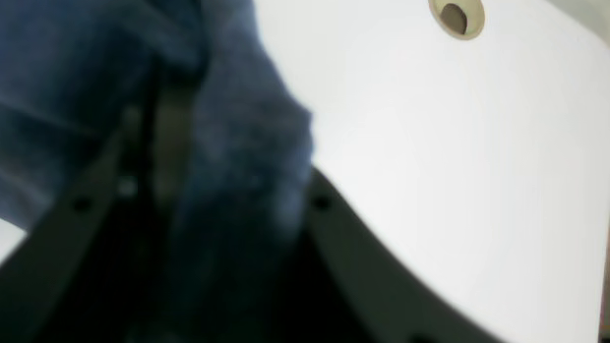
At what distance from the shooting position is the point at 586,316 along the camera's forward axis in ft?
1.748

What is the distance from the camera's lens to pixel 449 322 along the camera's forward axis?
67 mm

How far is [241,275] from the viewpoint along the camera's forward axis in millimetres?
88

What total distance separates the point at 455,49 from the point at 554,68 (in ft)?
0.426

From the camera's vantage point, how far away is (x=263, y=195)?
0.280 feet

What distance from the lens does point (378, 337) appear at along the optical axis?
0.062 m

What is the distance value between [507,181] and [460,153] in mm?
54

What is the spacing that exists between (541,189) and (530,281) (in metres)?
0.087

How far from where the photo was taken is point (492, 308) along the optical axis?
0.476 m

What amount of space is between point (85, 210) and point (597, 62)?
0.651 meters

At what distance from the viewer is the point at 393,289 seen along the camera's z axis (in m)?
0.072

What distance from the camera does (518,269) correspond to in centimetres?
50.0

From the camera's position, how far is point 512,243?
50.2cm

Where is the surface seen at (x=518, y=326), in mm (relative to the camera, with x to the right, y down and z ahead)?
(169, 127, 487)

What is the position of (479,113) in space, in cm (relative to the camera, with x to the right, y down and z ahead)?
(15.0, -5.2, 51.5)

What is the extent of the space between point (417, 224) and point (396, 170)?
0.148ft

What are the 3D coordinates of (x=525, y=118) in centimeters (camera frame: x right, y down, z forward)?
(19.9, -5.0, 54.6)
